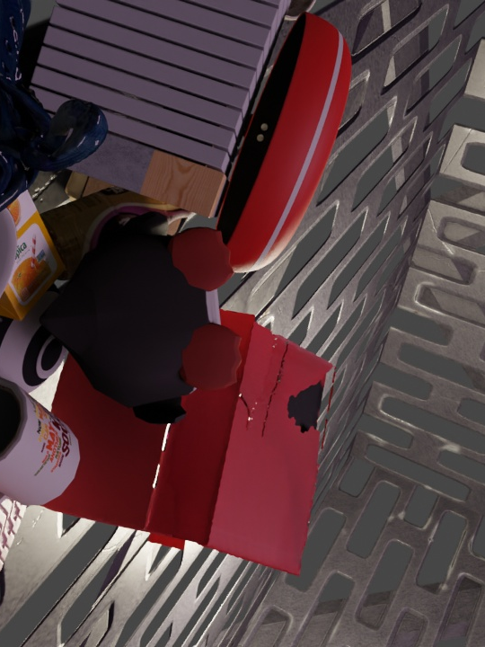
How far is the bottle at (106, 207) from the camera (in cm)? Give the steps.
Opposite edges: (59, 278), (185, 211)
Actual size ≈ 12.2 cm
Size in the image = √((185 - 59)² + (278 - 211)²) = 143 px
Focal length ≈ 820 px
Distance = focal length · actual size / size in the image = 820 · 12.2 / 143 = 70.0 cm
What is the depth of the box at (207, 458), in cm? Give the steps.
Opposite edges: (52, 401), (318, 461)
Actual size ≈ 25.0 cm
Size in the image = √((318 - 52)² + (461 - 401)²) = 273 px
Distance = focal length · actual size / size in the image = 820 · 25.0 / 273 = 75.1 cm
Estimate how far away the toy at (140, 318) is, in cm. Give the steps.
Opposite edges: (149, 212), (149, 423)
Actual size ≈ 17.1 cm
Size in the image = 423 - 212 = 211 px
Distance = focal length · actual size / size in the image = 820 · 17.1 / 211 = 66.5 cm
